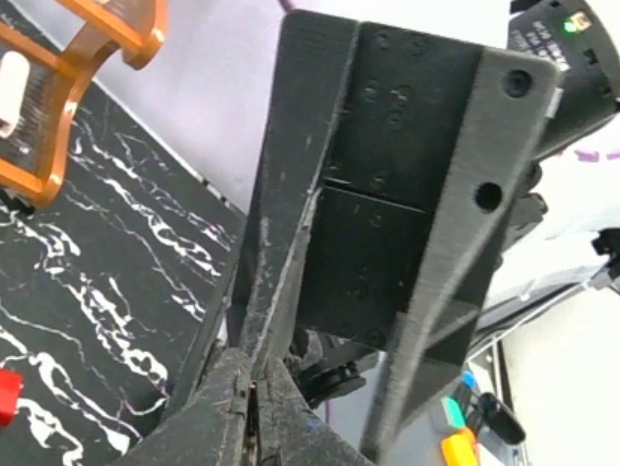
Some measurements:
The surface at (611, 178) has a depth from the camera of 0.42 metres.
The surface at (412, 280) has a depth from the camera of 0.21 metres.
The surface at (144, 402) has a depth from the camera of 0.50 metres.
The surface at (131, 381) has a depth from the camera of 0.50 metres.
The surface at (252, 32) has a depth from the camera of 0.70 metres.
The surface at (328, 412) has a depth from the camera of 0.66 metres.
